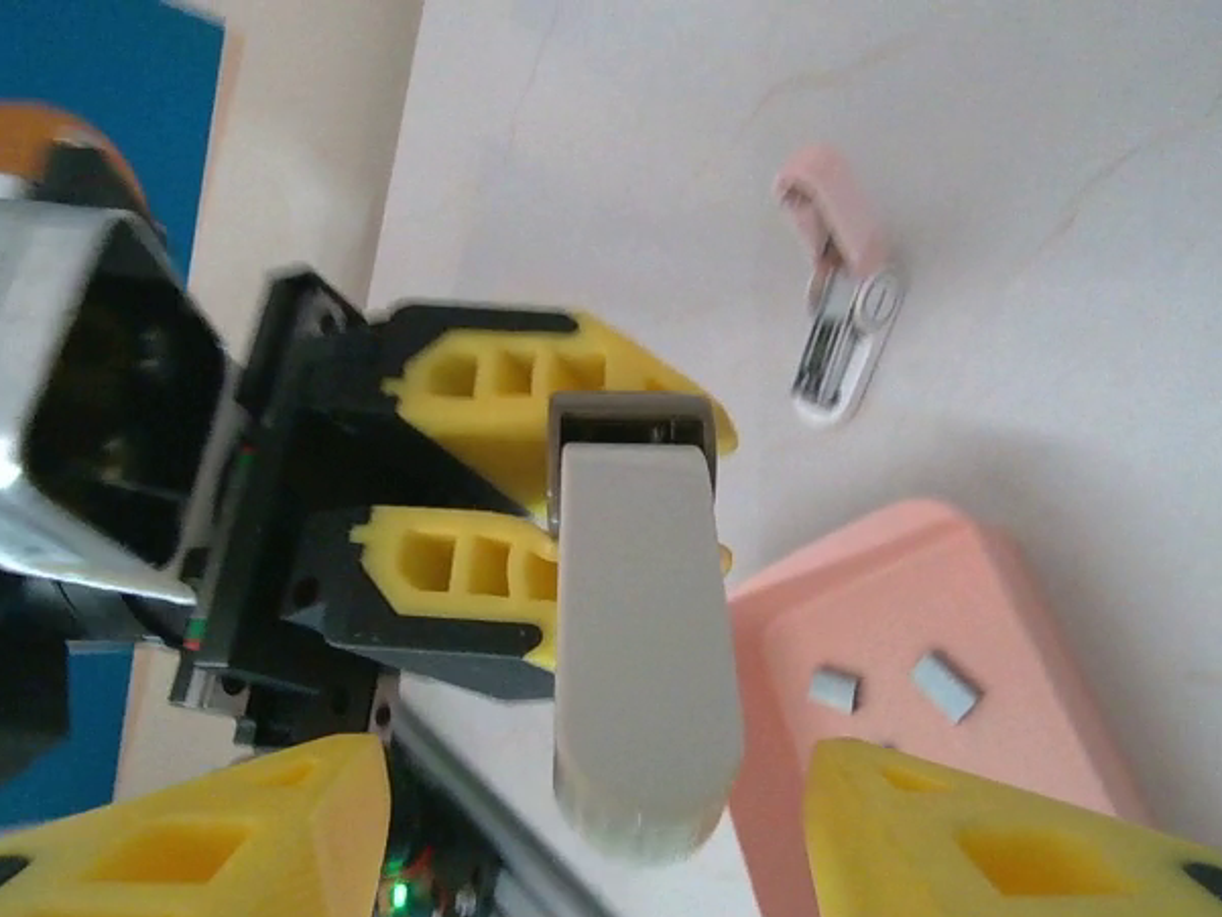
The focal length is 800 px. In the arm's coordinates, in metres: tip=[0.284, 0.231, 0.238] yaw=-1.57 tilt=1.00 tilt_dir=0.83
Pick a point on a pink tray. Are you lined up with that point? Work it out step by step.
Pink tray: at (911, 580)
Where the gripper would land if lowered straight down: (597, 773)
Error right in the image ≈ -0.073 m, after correcting for the viewing angle (in raw pixels, the point is right of the landing spot)
Error up in the image ≈ 0.028 m
Image right, in the arm's axes = (cos(yaw), sin(yaw)) = (cos(-1.57), sin(-1.57)) = (0.001, -1.000)
Image up, in the arm's axes = (-sin(yaw), cos(yaw)) = (1.000, 0.001)
Move = error right × image right + error up × image up = -0.073 × (0.001, -1.000) + 0.028 × (1.000, 0.001) = (0.028, 0.073) m
New position = tip + move = (0.284, 0.231) + (0.028, 0.073) = (0.312, 0.304) m
Distance to move = √(0.028² + 0.073²) = 0.078 m
Lined up (within 0.02 m)? 0.078 ≥ 0.02, so no
